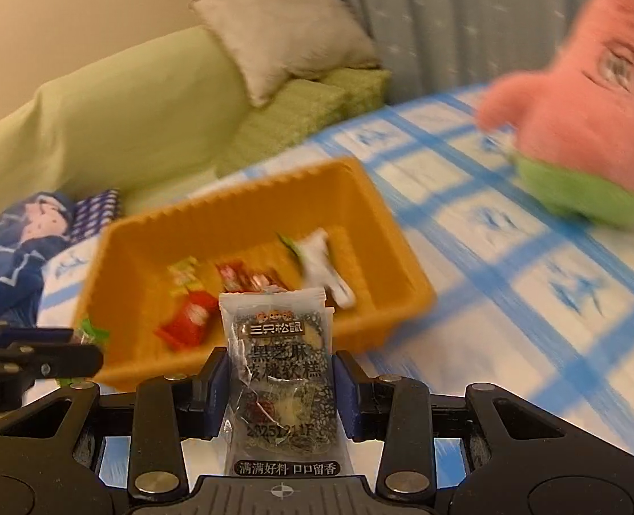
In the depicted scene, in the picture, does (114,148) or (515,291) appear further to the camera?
(114,148)

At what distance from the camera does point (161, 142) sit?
49.12 inches

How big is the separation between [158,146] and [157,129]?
0.059 m

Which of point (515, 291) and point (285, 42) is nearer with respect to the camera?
point (515, 291)

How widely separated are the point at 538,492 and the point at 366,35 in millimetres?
1358

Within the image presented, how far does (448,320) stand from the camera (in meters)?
0.330

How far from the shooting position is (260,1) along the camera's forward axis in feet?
3.649

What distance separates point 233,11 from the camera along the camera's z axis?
1106 millimetres

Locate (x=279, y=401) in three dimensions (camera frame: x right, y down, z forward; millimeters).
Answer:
(-11, 45, 129)

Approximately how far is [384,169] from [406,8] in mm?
781

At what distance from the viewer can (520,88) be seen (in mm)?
345

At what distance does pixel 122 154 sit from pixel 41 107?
31.9cm

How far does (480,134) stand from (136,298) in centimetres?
48.0

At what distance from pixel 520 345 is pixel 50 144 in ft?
4.348

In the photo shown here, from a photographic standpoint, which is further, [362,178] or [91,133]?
[91,133]

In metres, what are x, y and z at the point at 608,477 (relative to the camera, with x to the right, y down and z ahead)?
(0.049, 0.036, 0.052)

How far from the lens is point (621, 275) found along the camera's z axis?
1.030ft

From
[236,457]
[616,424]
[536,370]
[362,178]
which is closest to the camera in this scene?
[236,457]

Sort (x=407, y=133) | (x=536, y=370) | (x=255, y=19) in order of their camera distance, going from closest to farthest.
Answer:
(x=536, y=370) < (x=407, y=133) < (x=255, y=19)

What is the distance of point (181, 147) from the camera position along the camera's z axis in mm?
1282

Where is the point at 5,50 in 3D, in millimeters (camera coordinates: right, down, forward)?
(-1069, -734, 1066)

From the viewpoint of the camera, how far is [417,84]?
115.0 centimetres

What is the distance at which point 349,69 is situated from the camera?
1135mm
